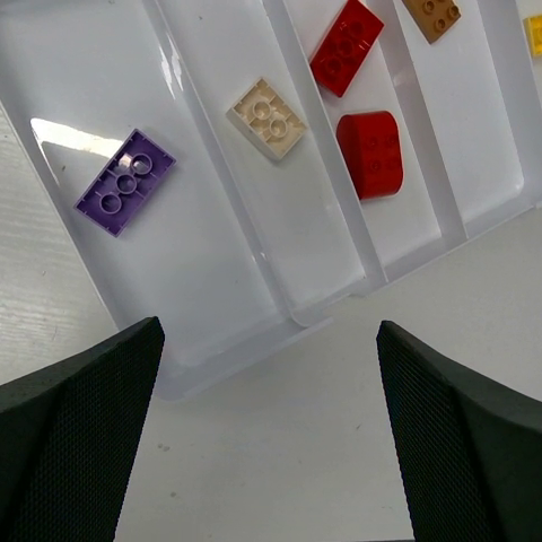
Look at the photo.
### If this photo were flipped left to right, would the purple lego at (x=137, y=168) appear to the right or left of the red lego at (x=343, y=50)?
Options: left | right
right

### With a horizontal ruler's zero at the left edge of the photo, which has the smaller reading, the red lego at (x=343, y=50) or the purple lego at (x=137, y=168)?
Options: the red lego | the purple lego
the purple lego

### If this photo were rotated 180 degrees, which would then sit nearer the bottom edge, the purple lego at (x=137, y=168) or the red lego at (x=343, y=50)?
Options: the red lego | the purple lego
the red lego

